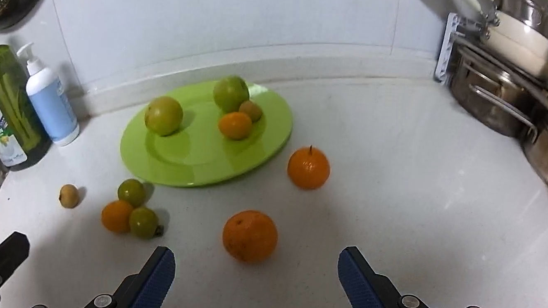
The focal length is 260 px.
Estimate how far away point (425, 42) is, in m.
0.390
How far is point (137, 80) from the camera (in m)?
0.377
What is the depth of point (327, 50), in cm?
39.3
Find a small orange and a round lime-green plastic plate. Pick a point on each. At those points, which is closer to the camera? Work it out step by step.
Small orange: pixel (249, 233), depth ≈ 18.2 cm
Round lime-green plastic plate: pixel (194, 156), depth ≈ 28.7 cm
Depths: 18.2 < 28.7
Answer: small orange
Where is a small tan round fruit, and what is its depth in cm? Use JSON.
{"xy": [70, 199], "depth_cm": 23.8}
